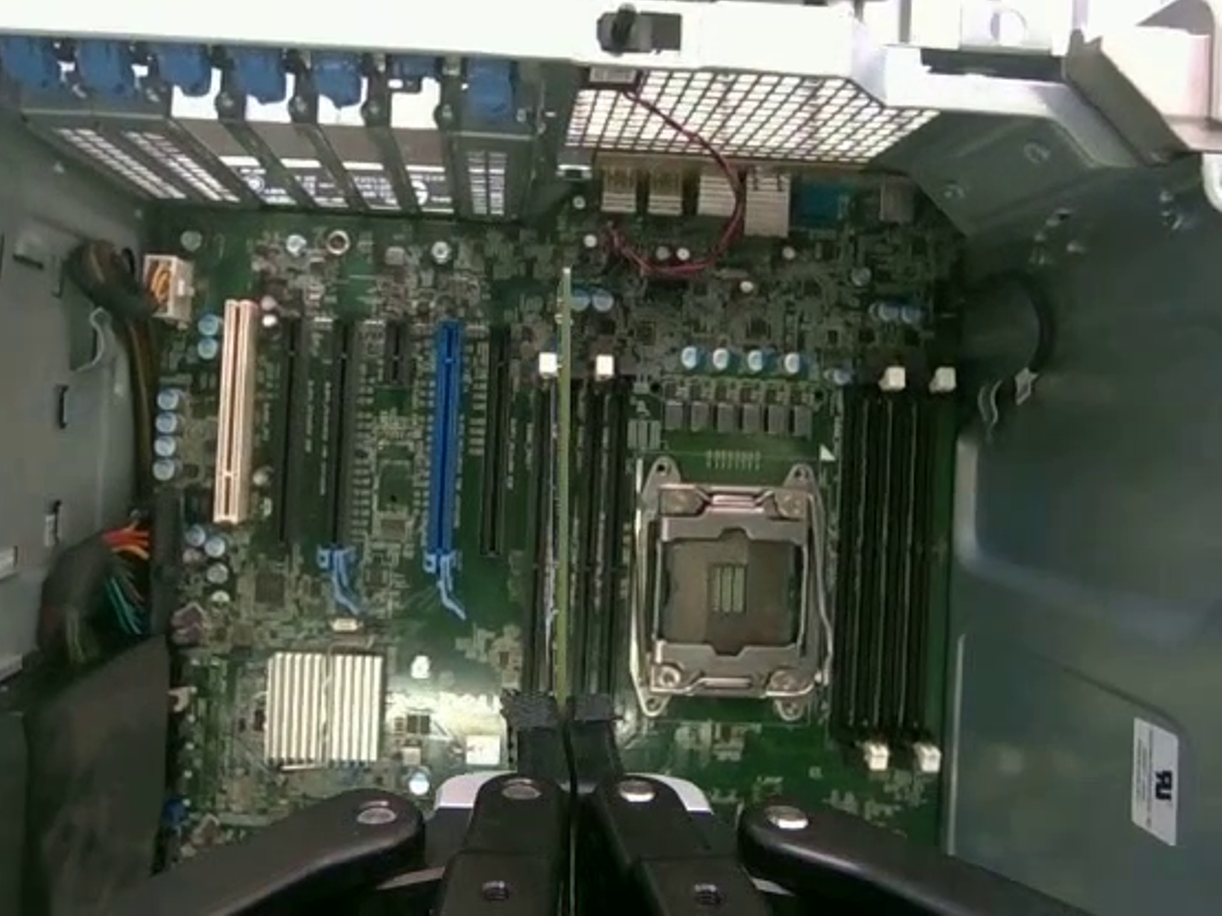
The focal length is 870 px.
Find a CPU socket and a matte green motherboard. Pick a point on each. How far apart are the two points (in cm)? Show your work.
CPU socket: at (729, 619), depth: about 34.9 cm
Matte green motherboard: at (357, 624), depth: about 34.6 cm
Gap in the image plane: about 14.9 cm
Depth gap = 34.9 - 34.6 = 0.3 cm
Distance = sqrt(gap in the image plane^2 + depth gap^2) = sqrt(14.9^2 + 0.3^2) = 14.9 cm
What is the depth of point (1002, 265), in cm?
32.3
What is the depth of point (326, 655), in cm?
34.1
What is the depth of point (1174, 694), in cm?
23.8
